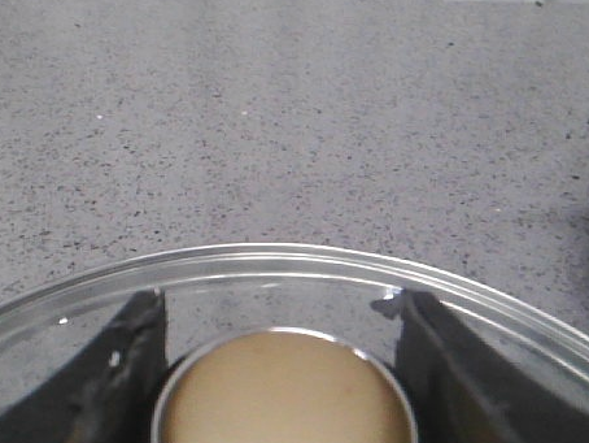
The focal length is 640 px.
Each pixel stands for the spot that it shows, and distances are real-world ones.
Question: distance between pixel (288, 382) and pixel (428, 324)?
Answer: Approx. 3 cm

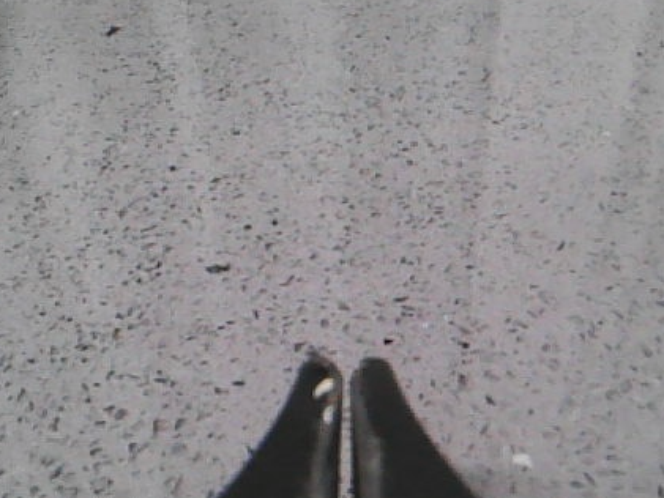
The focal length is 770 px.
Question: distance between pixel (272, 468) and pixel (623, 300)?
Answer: Approx. 13 cm

